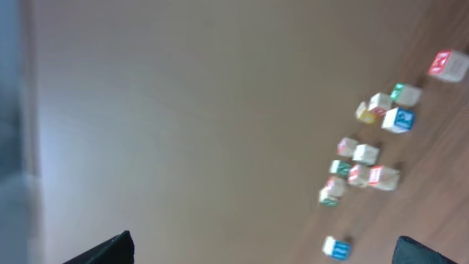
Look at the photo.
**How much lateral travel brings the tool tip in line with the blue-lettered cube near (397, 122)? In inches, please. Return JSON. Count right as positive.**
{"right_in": 8.3}

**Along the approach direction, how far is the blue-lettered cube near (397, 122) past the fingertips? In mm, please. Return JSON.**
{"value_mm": 333}

